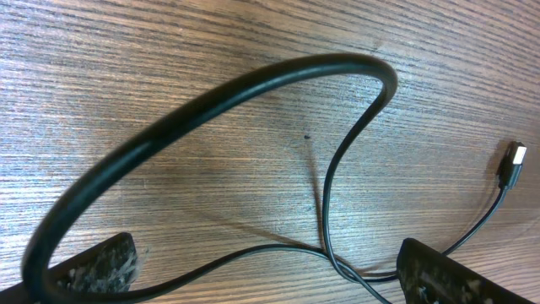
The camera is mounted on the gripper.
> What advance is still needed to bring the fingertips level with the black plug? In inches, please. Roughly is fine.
4 inches
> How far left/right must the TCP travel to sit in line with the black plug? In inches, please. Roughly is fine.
right: 7 inches
